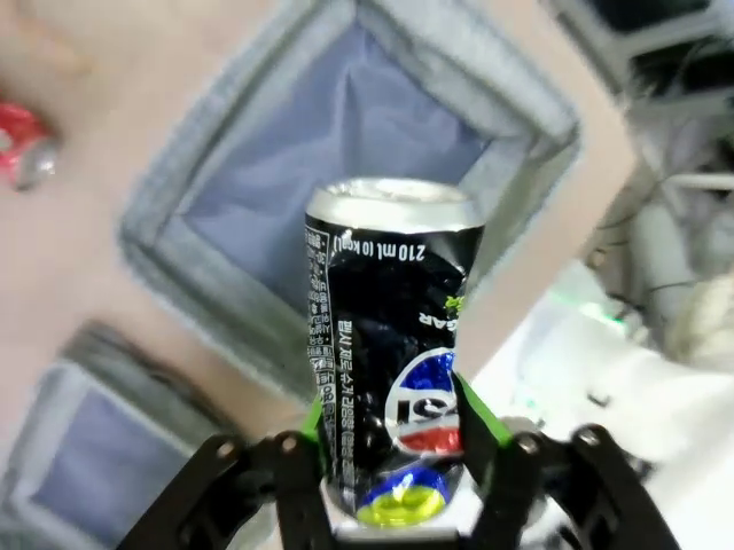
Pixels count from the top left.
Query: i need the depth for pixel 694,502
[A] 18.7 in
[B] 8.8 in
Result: [B]
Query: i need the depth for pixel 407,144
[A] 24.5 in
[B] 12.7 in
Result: [B]
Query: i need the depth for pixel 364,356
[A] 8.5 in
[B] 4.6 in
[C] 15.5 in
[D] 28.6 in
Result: [B]
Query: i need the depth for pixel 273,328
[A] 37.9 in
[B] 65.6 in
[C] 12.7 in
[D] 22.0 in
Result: [C]
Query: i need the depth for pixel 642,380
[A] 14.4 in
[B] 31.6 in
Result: [A]
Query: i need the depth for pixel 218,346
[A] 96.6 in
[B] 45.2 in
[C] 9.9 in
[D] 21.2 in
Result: [C]
